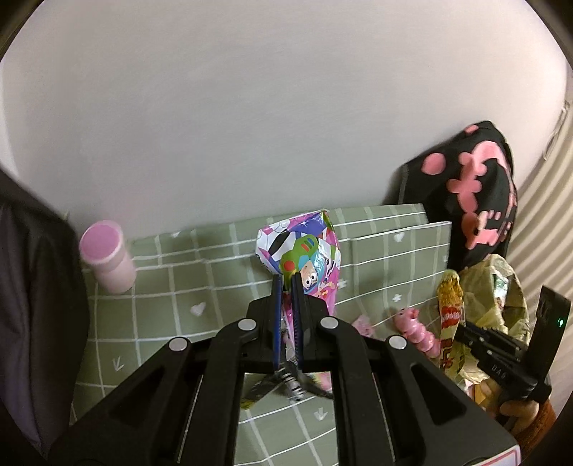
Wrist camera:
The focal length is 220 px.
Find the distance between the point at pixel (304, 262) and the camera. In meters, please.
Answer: 0.133
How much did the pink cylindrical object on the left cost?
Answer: I can't tell its price from a photo.
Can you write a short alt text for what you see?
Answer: A black two-fingered gripper reaches over a table with a green floral cloth and assorted objects, beside a plain pale wall.
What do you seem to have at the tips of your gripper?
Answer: A colourful, crumpled wrapper-like item
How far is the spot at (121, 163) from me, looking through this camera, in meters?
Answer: 0.154
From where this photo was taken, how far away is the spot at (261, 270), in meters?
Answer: 0.268
